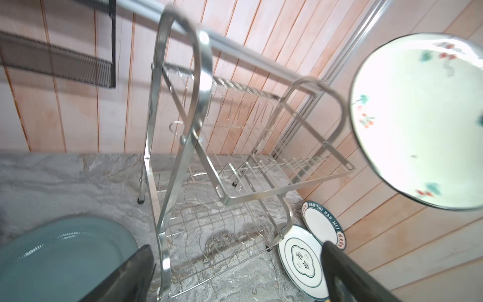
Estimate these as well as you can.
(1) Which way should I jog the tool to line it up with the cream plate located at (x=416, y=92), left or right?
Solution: Right for the cream plate located at (x=416, y=92).
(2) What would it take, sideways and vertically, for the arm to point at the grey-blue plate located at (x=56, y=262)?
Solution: Approximately 321 millimetres left and 208 millimetres down.
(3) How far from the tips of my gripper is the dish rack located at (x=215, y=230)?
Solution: Roughly 410 millimetres.
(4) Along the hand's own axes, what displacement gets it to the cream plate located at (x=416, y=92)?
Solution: It's 223 millimetres right, 60 millimetres up and 152 millimetres forward.
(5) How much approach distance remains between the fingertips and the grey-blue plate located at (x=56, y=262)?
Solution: Around 132 millimetres forward.
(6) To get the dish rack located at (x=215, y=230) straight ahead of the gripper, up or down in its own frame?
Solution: In the gripper frame, the vertical direction toward the dish rack located at (x=215, y=230) is down.
